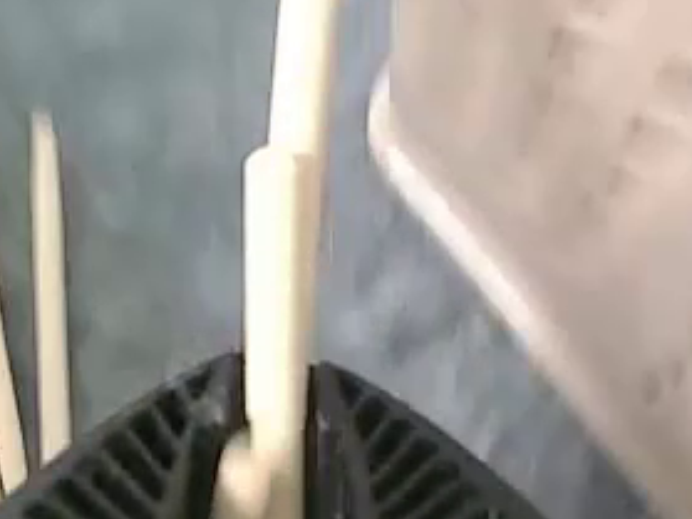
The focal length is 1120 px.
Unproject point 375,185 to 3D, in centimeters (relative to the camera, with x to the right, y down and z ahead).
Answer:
(0.7, -1.7, 25.5)

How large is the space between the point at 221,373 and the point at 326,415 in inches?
0.52

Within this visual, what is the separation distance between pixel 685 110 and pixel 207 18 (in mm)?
160

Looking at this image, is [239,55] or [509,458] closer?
[509,458]

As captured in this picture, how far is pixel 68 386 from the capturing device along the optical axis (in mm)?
239

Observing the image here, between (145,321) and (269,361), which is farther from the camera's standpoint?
(145,321)

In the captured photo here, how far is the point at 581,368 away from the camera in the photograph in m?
0.22

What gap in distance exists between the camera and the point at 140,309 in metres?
0.25

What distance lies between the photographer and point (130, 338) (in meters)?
0.24

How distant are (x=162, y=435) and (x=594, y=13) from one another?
7.3 centimetres

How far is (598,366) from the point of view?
0.21 m

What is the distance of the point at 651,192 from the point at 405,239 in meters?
0.10

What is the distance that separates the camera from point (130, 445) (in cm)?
11.2

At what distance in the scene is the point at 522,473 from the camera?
23.6 cm

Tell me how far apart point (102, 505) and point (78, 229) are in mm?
157

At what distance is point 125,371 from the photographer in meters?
0.24

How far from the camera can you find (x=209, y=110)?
10.31 inches

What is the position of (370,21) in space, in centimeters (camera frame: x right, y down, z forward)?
(0.6, -5.8, 27.1)

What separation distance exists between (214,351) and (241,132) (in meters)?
0.05

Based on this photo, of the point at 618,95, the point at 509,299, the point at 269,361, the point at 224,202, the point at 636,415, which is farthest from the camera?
the point at 224,202

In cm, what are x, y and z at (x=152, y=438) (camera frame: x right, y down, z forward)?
(-2.0, 1.8, 11.5)

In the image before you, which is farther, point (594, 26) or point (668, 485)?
point (668, 485)

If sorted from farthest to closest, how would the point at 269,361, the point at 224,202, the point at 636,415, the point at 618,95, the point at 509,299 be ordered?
1. the point at 224,202
2. the point at 509,299
3. the point at 636,415
4. the point at 618,95
5. the point at 269,361
